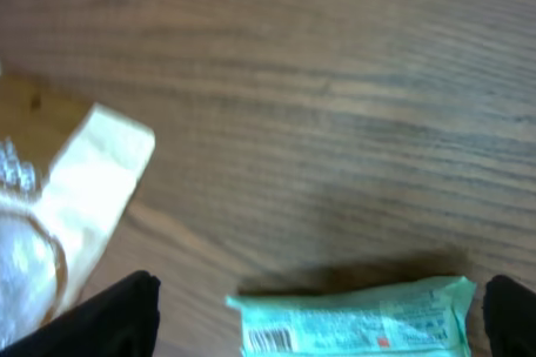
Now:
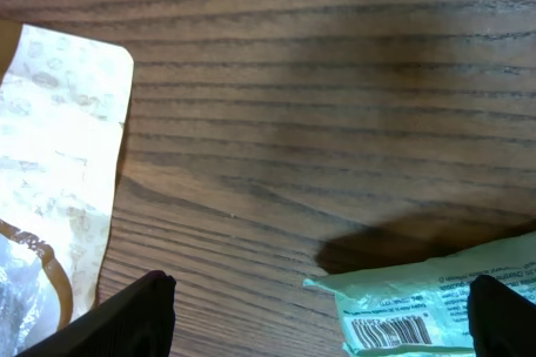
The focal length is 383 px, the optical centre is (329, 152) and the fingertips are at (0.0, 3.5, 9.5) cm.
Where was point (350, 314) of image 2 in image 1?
[248, 325]
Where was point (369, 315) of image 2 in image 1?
[260, 326]
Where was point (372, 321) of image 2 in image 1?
[260, 330]
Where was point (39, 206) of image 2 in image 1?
[67, 222]
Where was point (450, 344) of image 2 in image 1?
[302, 350]
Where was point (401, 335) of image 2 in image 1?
[275, 340]
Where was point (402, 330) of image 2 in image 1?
[276, 337]
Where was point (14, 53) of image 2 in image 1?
[85, 123]
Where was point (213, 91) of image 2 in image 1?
[201, 171]
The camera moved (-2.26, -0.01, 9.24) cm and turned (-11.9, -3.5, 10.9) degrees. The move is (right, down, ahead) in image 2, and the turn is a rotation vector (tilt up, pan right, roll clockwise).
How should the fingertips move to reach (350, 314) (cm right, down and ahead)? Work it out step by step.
In image 1: (248, 325)
Lens distortion: small
With the camera's turn undone = (248, 325) rotated by (11.9, 3.5, -10.9) degrees = (301, 244)
Shift in y = 244 − 314 = -70 px
Pixels from centre = 244 − 152 = 92 px
Depth = (focal length × move down − pixels from centre × move ahead) ÷ shift = (383 × (-0.01) − 92 × 9.24) ÷ (-70) = (-3.83 − 850.08) ÷ (-70) = -853.91 ÷ (-70) = 12.2 cm
Right of the camera = (x − centre x) × depth ÷ focal length = (350 − 329) × 12.2 ÷ 383 = 0.7 cm
Down from the camera = (y − centre y) × depth ÷ focal length = (314 − 152) × 12.2 ÷ 383 = 5.2 cm
From the fingertips = (right, down, depth) − fingertips = (0.7, 5.2, 12.2) − (0.0, 3.5, 9.5) = (0.7, 1.7, 2.7) cm
If I closed now, would that point be between the fingertips? no
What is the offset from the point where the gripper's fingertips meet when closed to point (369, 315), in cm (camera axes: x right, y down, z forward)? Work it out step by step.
In image 1: (260, 326)
Lens distortion: small
With the camera's turn undone = (260, 326) rotated by (11.9, 3.5, -10.9) degrees = (312, 244)
Shift in y = 244 − 315 = -71 px
Pixels from centre = 244 − 152 = 92 px
Depth = (focal length × move down − pixels from centre × move ahead) ÷ shift = (383 × (-0.01) − 92 × 9.24) ÷ (-71) = (-3.83 − 850.08) ÷ (-71) = -853.91 ÷ (-71) = 12.0 cm
Right of the camera = (x − centre x) × depth ÷ focal length = (369 − 329) × 12.0 ÷ 383 = 1.3 cm
Down from the camera = (y − centre y) × depth ÷ focal length = (315 − 152) × 12.0 ÷ 383 = 5.1 cm
From the fingertips = (right, down, depth) − fingertips = (1.3, 5.1, 12.0) − (0.0, 3.5, 9.5) = (1.3, 1.6, 2.5) cm
If I closed now, would that point be between the fingertips? no
